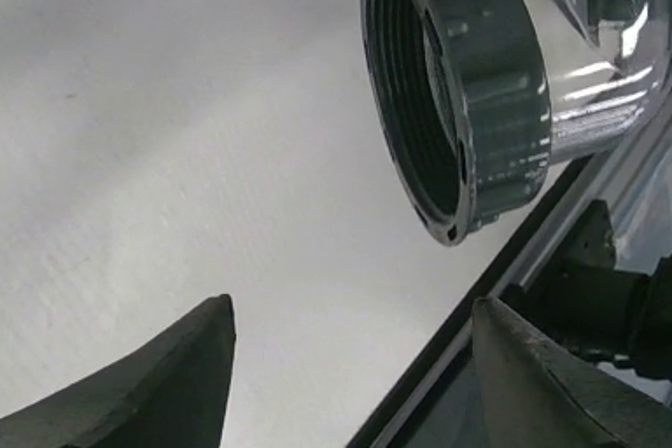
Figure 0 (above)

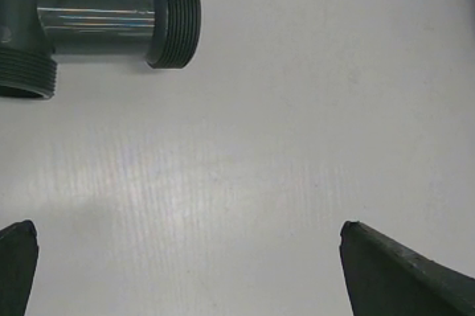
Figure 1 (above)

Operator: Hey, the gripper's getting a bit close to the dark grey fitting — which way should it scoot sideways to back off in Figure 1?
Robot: Right
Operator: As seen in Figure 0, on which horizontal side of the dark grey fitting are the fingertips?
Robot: Left
